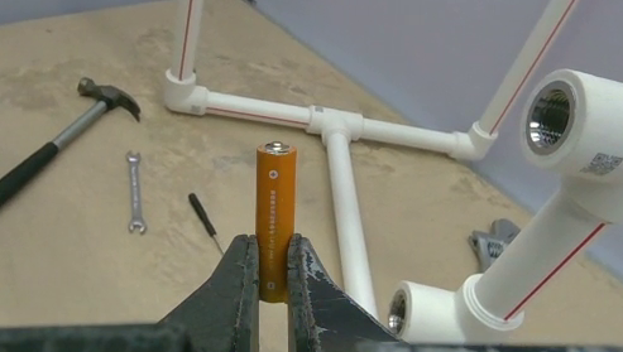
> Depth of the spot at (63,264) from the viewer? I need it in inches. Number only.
17.6
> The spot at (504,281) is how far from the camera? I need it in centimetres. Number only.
27.1
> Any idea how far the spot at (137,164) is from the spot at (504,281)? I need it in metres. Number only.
0.393
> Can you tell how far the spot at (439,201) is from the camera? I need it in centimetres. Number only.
64.5
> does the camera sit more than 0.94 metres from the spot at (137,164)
Nope.
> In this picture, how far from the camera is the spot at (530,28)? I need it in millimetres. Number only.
629
